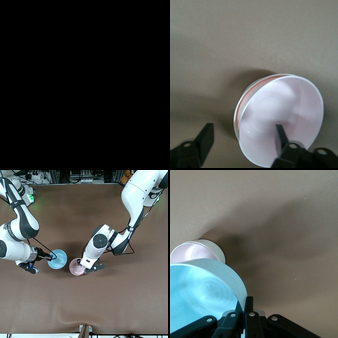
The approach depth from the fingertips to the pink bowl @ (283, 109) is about 6.6 centimetres.
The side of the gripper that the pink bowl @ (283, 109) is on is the right.
